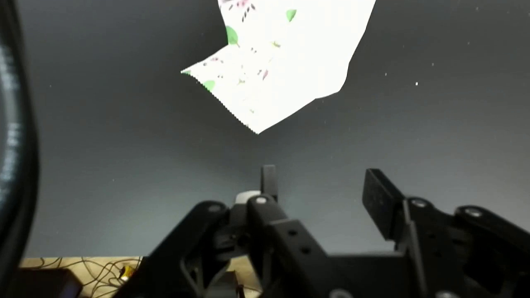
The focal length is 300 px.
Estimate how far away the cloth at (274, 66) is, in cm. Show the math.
Actual size: about 16.2 cm
Edge pixels: (190, 66), (348, 66)
Size in pixels = 348 - 190 = 158 px
Distance from the camera = focal length * actual size / size in pixels = 300 * 16.2 / 158 = 30.8 cm
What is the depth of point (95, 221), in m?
0.486
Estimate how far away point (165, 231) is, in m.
0.501
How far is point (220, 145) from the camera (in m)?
0.382
